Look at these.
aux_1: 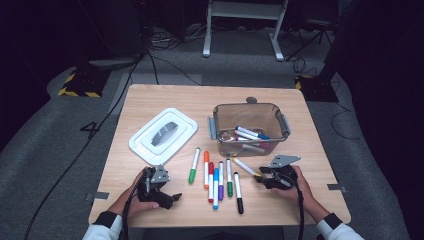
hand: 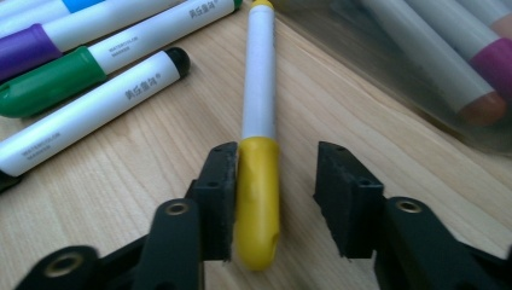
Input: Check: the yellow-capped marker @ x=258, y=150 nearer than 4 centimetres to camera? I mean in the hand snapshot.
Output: no
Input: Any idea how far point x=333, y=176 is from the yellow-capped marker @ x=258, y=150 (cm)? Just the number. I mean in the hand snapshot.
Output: 2.6
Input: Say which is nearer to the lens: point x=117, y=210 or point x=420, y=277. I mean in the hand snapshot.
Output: point x=420, y=277
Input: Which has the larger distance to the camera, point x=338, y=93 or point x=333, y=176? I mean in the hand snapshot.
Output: point x=338, y=93
